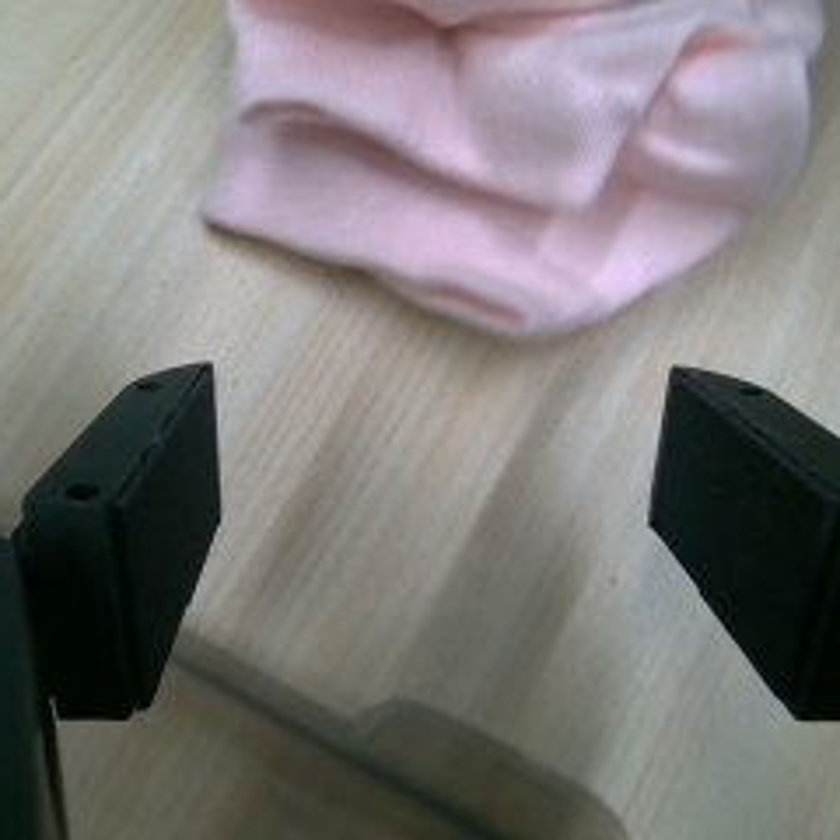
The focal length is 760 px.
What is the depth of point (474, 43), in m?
0.14
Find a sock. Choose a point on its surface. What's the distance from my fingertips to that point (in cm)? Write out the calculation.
Where the fingertips would meet: pixel (452, 470), depth ~ 11.4 cm
Sock: pixel (530, 166), depth ~ 13.6 cm
Forward = object depth - fingertip depth = 13.6 - 11.4 = 2.2 cm
Right of the fingertips ~ 1.6 cm
Down from the fingertips ~ -5.3 cm
Total distance = sqrt(forward**2 + right**2 + down**2) = sqrt(2.2**2 + 1.6**2 + (-5.3)**2) = 6.0 cm
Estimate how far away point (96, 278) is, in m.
0.13
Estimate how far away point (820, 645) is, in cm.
7.3
